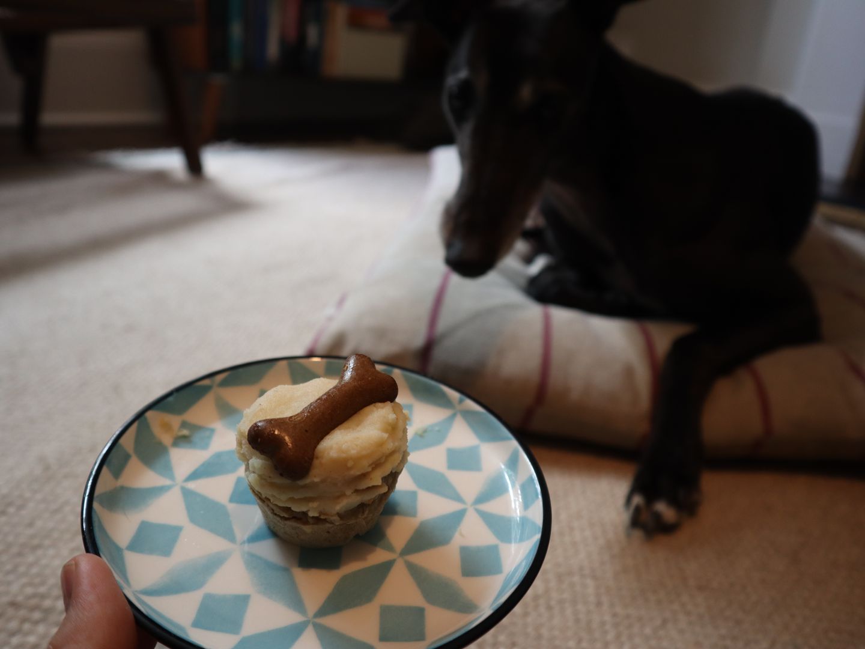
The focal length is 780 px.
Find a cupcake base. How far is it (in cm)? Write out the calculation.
Location: (324, 528)
Opposite edges: (268, 526), (381, 512)
Apparent size = √((381 − 268)² + (526 − 512)²) = 114 px
Actual size ≈ 3.7 cm
Depth = focal length × actual size ÷ apparent size = 780 × 3.7 ÷ 114 = 25.3 cm
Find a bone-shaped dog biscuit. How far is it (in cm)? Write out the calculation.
Location: (321, 416)
Opposite edges: (267, 456), (383, 373)
Apparent size = √((383 − 267)² + (456 − 373)²) = 143 px
Actual size ≈ 4.5 cm
Depth = focal length × actual size ÷ apparent size = 780 × 4.5 ÷ 143 = 24.5 cm
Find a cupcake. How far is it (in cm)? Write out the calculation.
Location: (324, 454)
Opposite edges: (277, 536), (375, 366)
Apparent size = √((375 − 277)² + (536 − 366)²) = 196 px
Actual size ≈ 6.2 cm
Depth = focal length × actual size ÷ apparent size = 780 × 6.2 ÷ 196 = 24.7 cm
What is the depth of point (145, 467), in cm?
26.9
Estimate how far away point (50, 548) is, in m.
0.33
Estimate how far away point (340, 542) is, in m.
0.26
